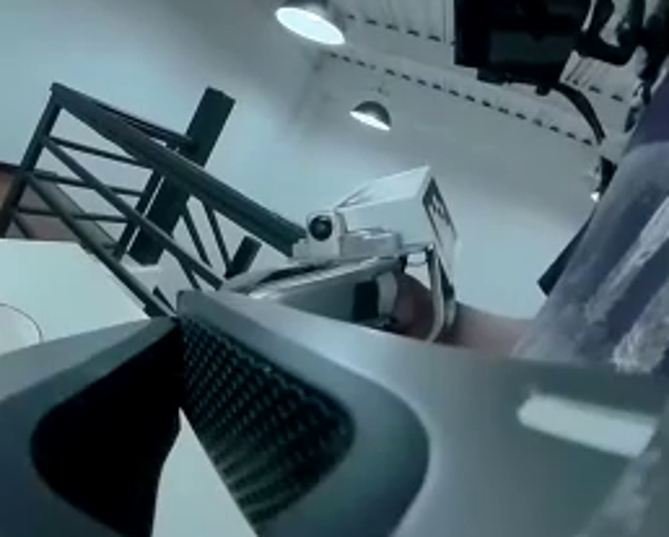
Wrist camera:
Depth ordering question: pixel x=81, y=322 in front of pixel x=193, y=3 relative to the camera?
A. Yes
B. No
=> A
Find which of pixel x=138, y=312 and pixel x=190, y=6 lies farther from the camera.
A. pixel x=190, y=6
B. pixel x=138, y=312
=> A
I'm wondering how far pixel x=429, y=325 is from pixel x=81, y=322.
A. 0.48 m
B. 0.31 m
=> A
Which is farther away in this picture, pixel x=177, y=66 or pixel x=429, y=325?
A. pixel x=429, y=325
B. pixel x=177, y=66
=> B
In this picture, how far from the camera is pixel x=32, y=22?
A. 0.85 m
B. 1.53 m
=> B
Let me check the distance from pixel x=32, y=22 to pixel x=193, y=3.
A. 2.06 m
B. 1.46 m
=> B
